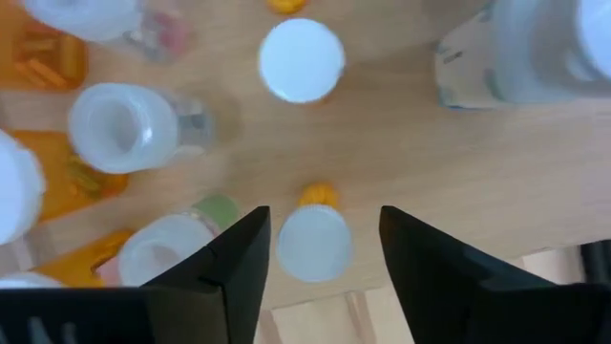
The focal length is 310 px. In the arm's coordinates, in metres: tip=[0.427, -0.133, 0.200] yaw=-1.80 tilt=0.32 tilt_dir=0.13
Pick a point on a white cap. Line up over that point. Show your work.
White cap: at (313, 238)
Where the gripper would land: (333, 226)
Error right in the image ≈ -0.006 m
Error up in the image ≈ 0.000 m
Image right, in the arm's axes = (cos(yaw), sin(yaw)) = (cos(-1.80), sin(-1.80)) = (-0.227, -0.974)
Image up, in the arm's axes = (-sin(yaw), cos(yaw)) = (0.974, -0.227)
Move = error right * image right + error up * image up = -0.006 * (-0.227, -0.974) + 0.000 * (0.974, -0.227) = (0.001, 0.006) m
New position = tip + move = (0.427, -0.133) + (0.001, 0.006) = (0.428, -0.127) m
Distance to move = sqrt(0.001^2 + 0.006^2) = 0.006 m
Lined up already (within 0.02 m)? 0.006 < 0.02, so yes
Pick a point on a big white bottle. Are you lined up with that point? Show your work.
Big white bottle: at (535, 48)
Where the gripper would land: (333, 226)
Error right in the image ≈ 0.057 m
Error up in the image ≈ 0.055 m
Image right, in the arm's axes = (cos(yaw), sin(yaw)) = (cos(-1.80), sin(-1.80)) = (-0.227, -0.974)
Image up, in the arm's axes = (-sin(yaw), cos(yaw)) = (0.974, -0.227)
Move = error right * image right + error up * image up = 0.057 * (-0.227, -0.974) + 0.055 * (0.974, -0.227) = (0.041, -0.068) m
New position = tip + move = (0.427, -0.133) + (0.041, -0.068) = (0.468, -0.201) m
Distance to move = sqrt(0.041^2 + (-0.068)^2) = 0.079 m
Lined up (within 0.02 m)? 0.079 >= 0.02, so no
